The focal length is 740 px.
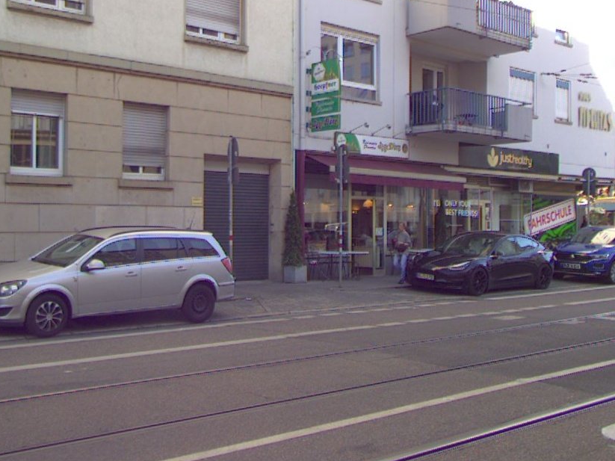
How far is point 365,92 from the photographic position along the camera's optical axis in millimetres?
21267

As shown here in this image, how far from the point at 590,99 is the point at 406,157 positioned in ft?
37.0

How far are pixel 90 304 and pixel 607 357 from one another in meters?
6.92

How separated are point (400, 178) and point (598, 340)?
1126 centimetres

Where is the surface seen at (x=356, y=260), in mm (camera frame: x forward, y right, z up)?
(22637, 1410, -869)

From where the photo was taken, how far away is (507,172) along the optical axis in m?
27.3

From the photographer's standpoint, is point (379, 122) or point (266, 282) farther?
point (379, 122)

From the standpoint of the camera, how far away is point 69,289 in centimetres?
1050

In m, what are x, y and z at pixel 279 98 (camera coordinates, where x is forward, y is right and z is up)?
(18.53, -0.75, 3.21)

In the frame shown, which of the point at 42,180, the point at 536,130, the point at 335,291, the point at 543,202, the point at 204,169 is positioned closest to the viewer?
the point at 42,180

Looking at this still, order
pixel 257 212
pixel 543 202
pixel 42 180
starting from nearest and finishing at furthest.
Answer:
1. pixel 42 180
2. pixel 257 212
3. pixel 543 202

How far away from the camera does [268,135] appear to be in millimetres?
18343

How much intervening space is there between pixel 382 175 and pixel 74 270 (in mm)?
11102

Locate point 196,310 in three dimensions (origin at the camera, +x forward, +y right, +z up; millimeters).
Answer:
(12184, -1870, -1280)

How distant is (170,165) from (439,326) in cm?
801

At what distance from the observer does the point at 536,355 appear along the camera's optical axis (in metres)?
8.39

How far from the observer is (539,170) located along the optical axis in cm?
2720

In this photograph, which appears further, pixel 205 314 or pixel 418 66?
pixel 418 66

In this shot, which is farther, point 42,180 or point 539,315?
point 42,180

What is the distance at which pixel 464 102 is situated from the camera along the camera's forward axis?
82.6ft

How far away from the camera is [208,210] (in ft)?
57.4

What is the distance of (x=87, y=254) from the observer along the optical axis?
35.0 feet

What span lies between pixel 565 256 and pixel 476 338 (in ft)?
43.4
